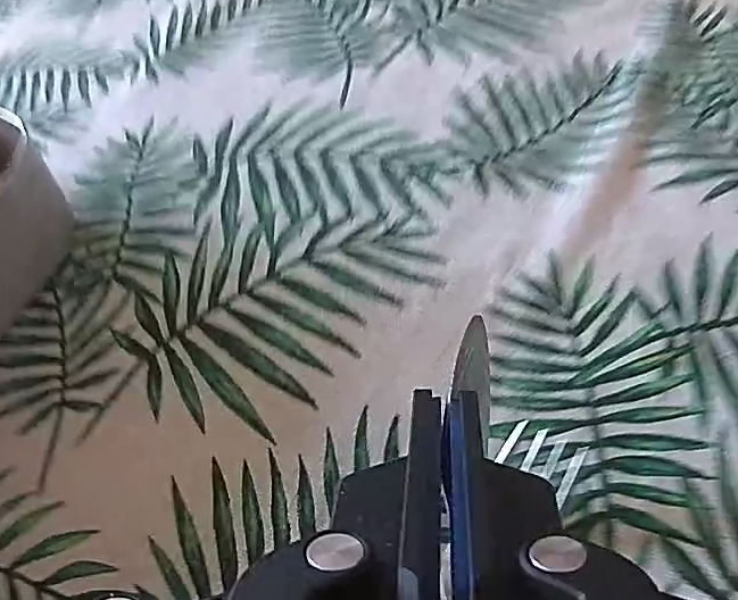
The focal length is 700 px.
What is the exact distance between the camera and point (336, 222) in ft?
0.895

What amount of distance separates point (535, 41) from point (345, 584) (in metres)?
0.310

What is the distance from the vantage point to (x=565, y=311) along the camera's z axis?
236 millimetres

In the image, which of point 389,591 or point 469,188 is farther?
point 469,188

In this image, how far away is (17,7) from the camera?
1.455ft

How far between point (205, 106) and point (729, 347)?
0.260 m

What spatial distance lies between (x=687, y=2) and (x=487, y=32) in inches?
4.73

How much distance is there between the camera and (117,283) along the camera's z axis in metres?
0.271

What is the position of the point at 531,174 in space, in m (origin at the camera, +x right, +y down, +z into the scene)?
(0.065, -0.051, 0.275)

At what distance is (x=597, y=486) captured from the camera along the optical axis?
0.199 metres

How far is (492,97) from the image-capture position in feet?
1.004

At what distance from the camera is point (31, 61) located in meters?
0.388

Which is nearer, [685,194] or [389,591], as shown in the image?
[389,591]

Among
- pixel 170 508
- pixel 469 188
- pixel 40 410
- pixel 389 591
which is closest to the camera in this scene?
pixel 389 591

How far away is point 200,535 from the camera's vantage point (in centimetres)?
20.8

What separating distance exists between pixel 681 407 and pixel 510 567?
15.1cm

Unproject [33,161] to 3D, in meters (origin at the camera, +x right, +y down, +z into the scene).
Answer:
(-0.135, -0.052, 0.254)

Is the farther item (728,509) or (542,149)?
(542,149)

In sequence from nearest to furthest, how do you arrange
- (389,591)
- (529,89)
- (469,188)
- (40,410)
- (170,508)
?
(389,591)
(170,508)
(40,410)
(469,188)
(529,89)

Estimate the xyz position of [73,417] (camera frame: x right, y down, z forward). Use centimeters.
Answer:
(-10.8, 4.4, 23.8)

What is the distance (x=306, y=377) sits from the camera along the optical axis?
236 millimetres

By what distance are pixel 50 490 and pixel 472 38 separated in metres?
0.282

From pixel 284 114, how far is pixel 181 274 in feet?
0.318
